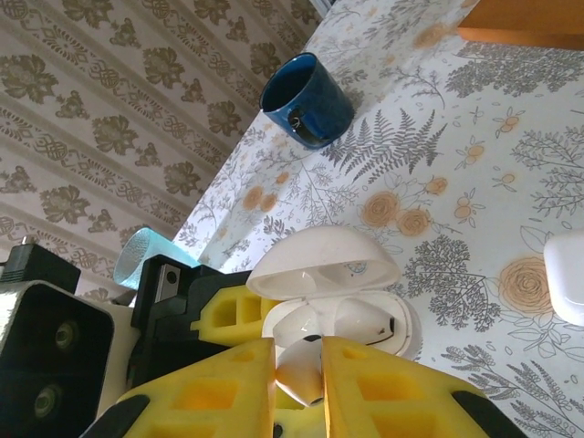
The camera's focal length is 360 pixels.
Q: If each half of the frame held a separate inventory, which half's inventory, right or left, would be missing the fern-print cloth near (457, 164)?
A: left
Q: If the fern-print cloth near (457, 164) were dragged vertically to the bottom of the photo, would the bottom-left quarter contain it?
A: no
